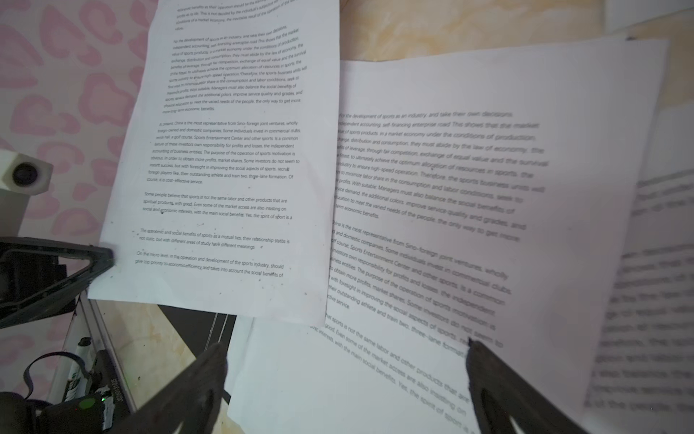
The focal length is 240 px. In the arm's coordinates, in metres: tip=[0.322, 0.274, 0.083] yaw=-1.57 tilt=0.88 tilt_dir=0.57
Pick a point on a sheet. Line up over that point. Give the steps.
Sheet: pixel (215, 232)
Where the gripper would land: (403, 328)
Offset right in the image ≈ -0.152 m
Offset up in the image ≈ 0.066 m
Image right, in the arm's axes = (cos(yaw), sin(yaw)) = (cos(-1.57), sin(-1.57)) = (0.001, -1.000)
Image up, in the arm's axes = (-sin(yaw), cos(yaw)) = (1.000, 0.001)
Move = offset right × image right + offset up × image up = -0.152 × (0.001, -1.000) + 0.066 × (1.000, 0.001) = (0.066, 0.152) m
Target = tip + move = (0.322, 0.274) + (0.066, 0.152) = (0.388, 0.426) m
Length of the move = √(0.066² + 0.152²) = 0.166 m
Lined up before moving (within 0.02 m)? 0.166 ≥ 0.02, so no
